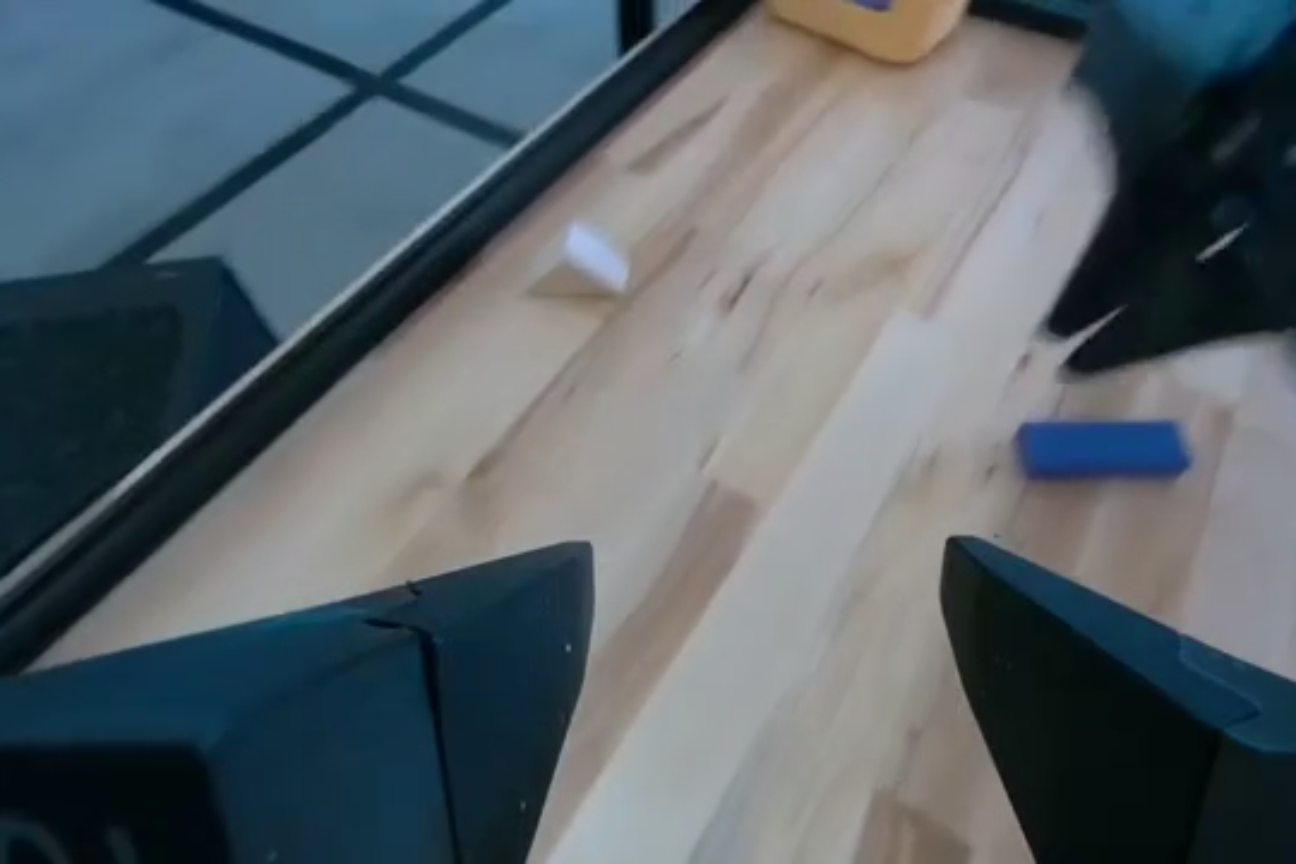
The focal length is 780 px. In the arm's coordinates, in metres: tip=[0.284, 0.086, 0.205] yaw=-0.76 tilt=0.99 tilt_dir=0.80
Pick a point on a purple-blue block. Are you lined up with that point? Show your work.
Purple-blue block: pixel (1066, 452)
Where the gripper would land if it went straight down: (710, 843)
Error right in the image ≈ 0.171 m
Error up in the image ≈ 0.165 m
Image right, in the arm's axes = (cos(yaw), sin(yaw)) = (cos(-0.76), sin(-0.76)) = (0.725, -0.689)
Image up, in the arm's axes = (-sin(yaw), cos(yaw)) = (0.689, 0.725)
Move = error right × image right + error up × image up = 0.171 × (0.725, -0.689) + 0.165 × (0.689, 0.725) = (0.238, 0.002) m
New position = tip + move = (0.284, 0.086) + (0.238, 0.002) = (0.522, 0.088) m
Length of the move = √(0.238² + 0.002²) = 0.238 m
Lined up (within 0.02 m)? 0.238 ≥ 0.02, so no
